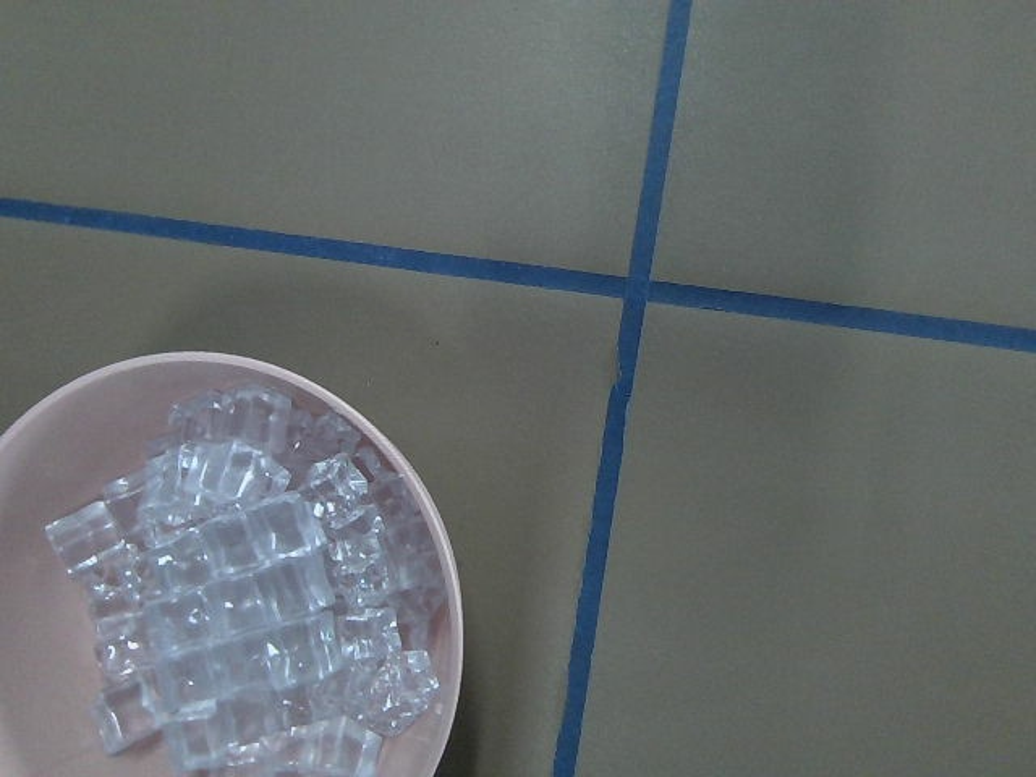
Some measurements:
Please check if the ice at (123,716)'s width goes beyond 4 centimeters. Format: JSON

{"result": false}

